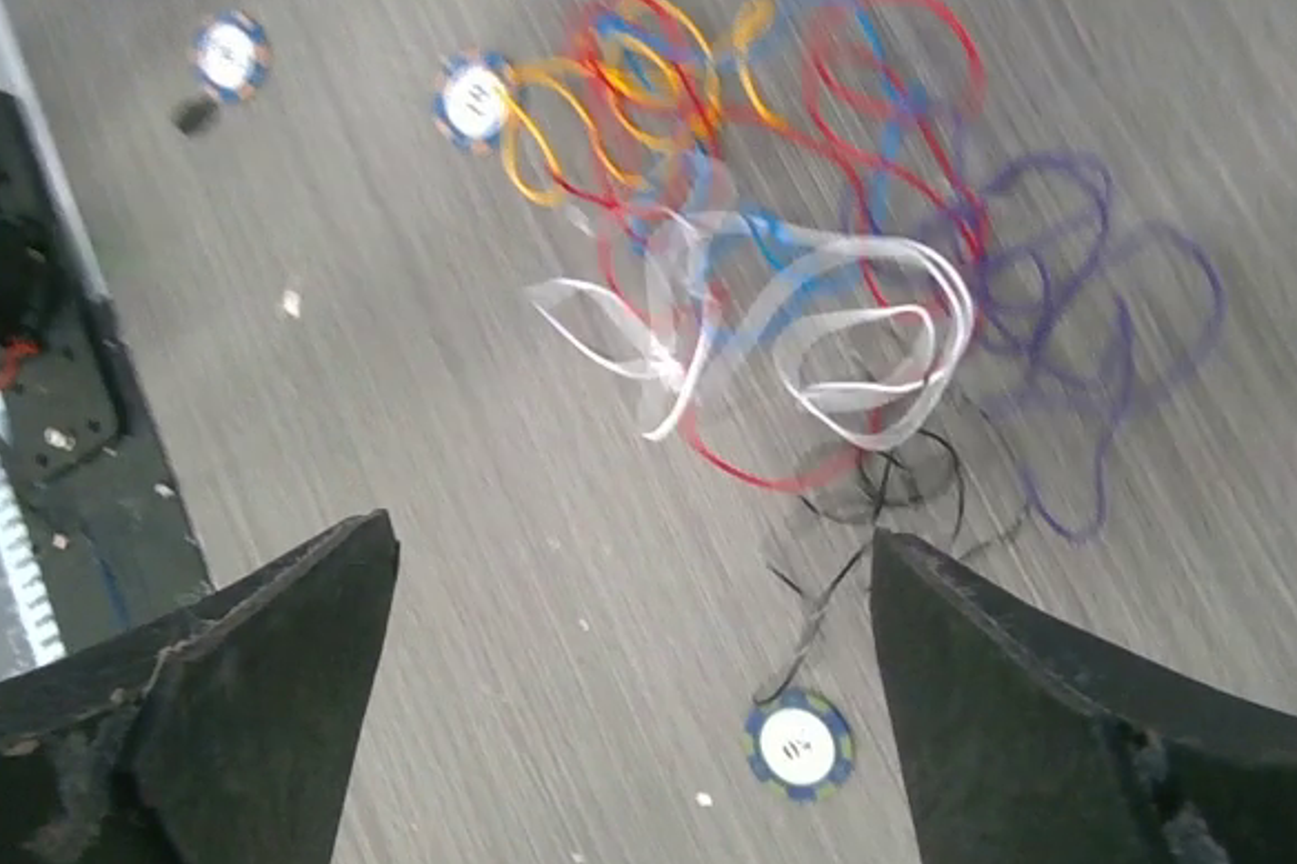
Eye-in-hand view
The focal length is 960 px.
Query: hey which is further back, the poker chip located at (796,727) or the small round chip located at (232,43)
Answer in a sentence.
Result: The more distant is the small round chip.
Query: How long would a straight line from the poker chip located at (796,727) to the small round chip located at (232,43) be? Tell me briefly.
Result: Just about 388 mm.
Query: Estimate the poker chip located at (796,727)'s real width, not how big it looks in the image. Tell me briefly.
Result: Best guess: 40 mm.
